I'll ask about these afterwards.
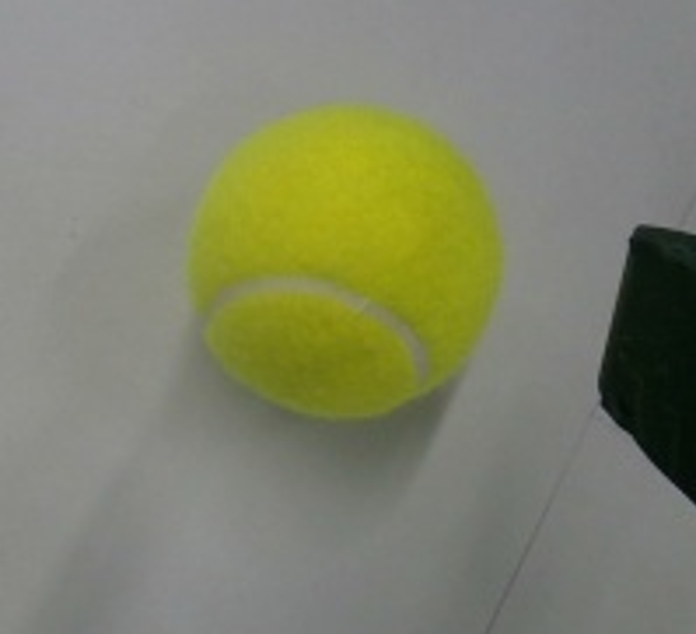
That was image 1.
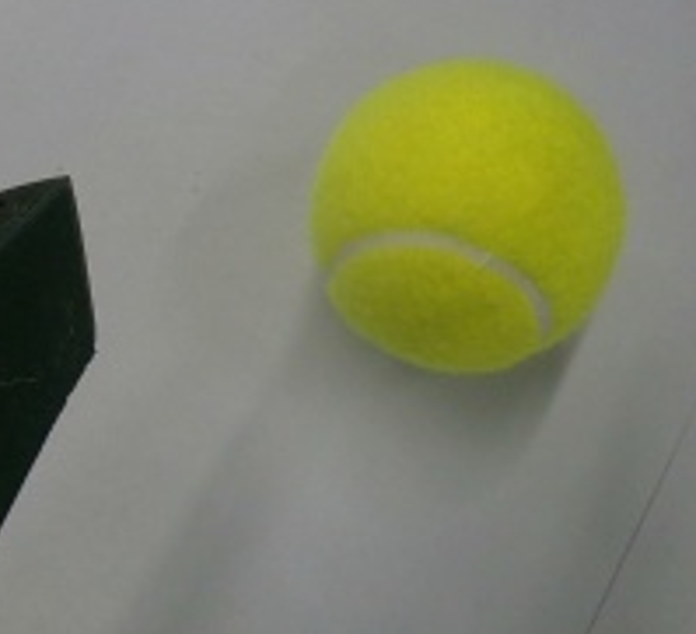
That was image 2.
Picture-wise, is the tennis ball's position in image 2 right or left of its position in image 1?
Right
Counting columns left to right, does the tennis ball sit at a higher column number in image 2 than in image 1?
Yes
